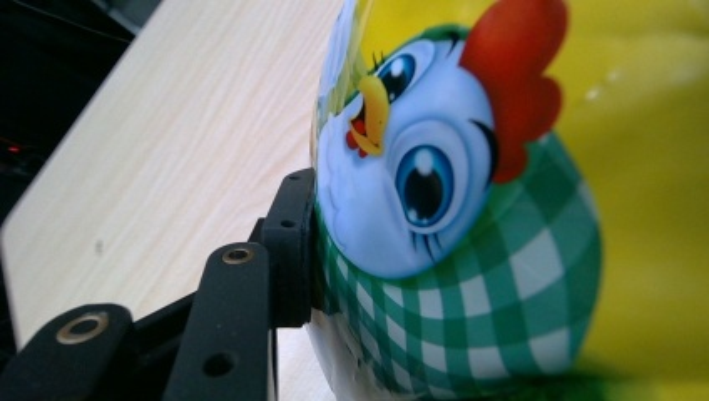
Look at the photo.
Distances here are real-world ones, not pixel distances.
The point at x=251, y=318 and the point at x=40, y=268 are 39.5 centimetres apart.
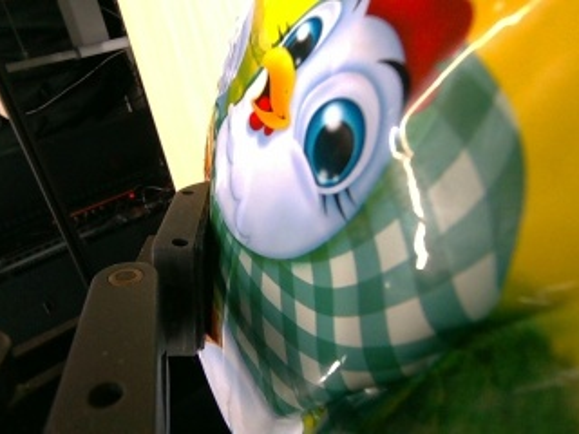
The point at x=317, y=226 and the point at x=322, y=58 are 2.7 centimetres apart.
